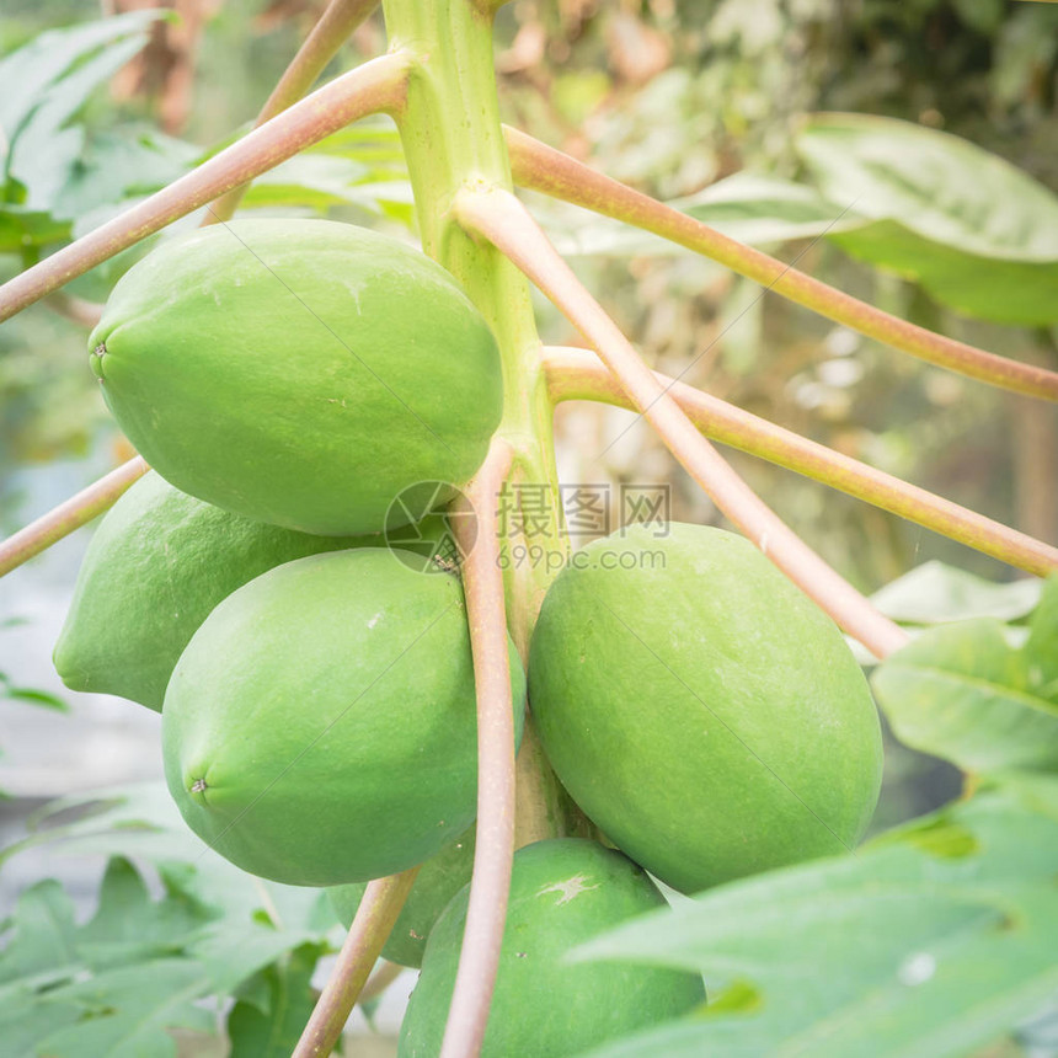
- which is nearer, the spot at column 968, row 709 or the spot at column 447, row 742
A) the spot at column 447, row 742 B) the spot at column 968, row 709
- B
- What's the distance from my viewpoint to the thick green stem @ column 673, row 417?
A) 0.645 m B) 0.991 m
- A
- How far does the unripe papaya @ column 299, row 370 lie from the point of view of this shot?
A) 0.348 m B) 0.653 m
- B
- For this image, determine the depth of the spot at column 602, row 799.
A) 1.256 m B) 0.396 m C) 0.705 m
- C
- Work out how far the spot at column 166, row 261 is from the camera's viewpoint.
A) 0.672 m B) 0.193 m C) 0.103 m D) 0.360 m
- A
